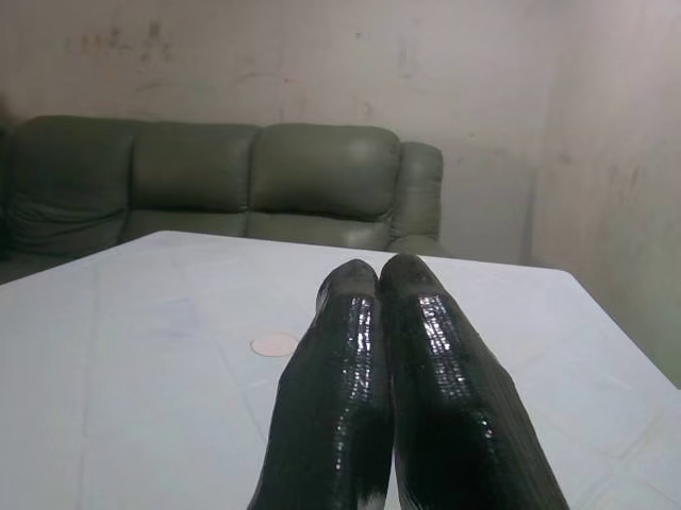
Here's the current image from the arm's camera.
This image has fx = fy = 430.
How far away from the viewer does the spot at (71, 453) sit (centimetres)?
About 27.8 cm.
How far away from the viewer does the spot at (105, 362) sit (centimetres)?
About 38.6 cm.
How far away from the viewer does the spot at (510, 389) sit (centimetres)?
About 6.6 cm.
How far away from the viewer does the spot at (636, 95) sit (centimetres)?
About 96.0 cm.
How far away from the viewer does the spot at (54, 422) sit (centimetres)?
About 30.6 cm.
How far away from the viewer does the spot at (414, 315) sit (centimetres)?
About 7.1 cm.
